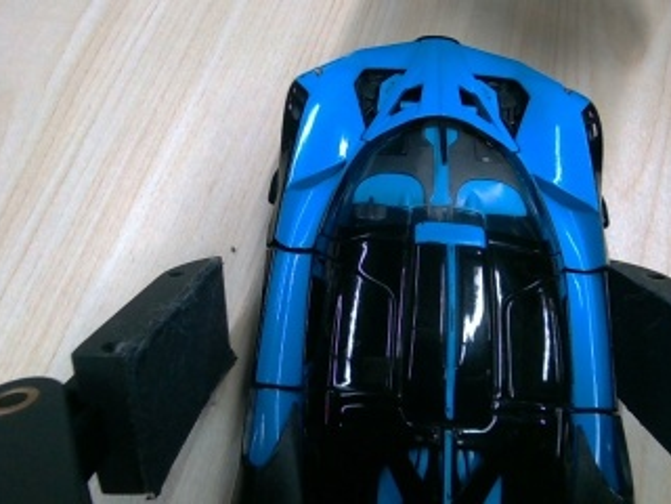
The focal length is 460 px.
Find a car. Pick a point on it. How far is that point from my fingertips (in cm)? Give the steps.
Where the fingertips would meet: pixel (405, 282), depth: about 11.4 cm
Car: pixel (433, 397), depth: about 6.5 cm
Ahead = object depth - fingertip depth = 6.5 - 11.4 = -4.9 cm
Right of the fingertips: about 0.0 cm
Down from the fingertips: about 1.3 cm
Straight-line distance = sqrt(ahead^2 + right^2 + down^2) = sqrt((-4.9)^2 + 0.0^2 + 1.3^2) = 5.1 cm
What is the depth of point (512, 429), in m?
0.065
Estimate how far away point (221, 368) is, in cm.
9.0
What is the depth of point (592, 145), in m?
0.082
